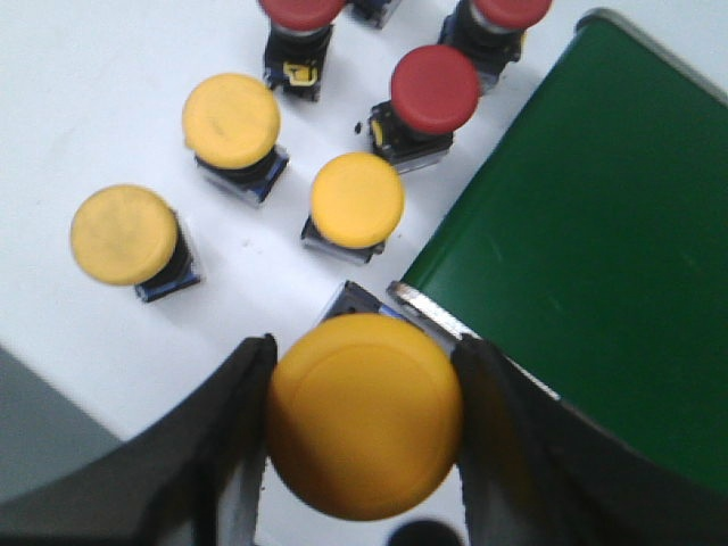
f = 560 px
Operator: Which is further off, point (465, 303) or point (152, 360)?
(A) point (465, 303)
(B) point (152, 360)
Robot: B
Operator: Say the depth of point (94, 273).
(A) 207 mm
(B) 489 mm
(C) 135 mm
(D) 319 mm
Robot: A
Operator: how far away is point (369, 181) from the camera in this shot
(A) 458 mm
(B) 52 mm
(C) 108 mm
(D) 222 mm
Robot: D
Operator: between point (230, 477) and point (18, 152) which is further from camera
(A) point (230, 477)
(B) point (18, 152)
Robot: B
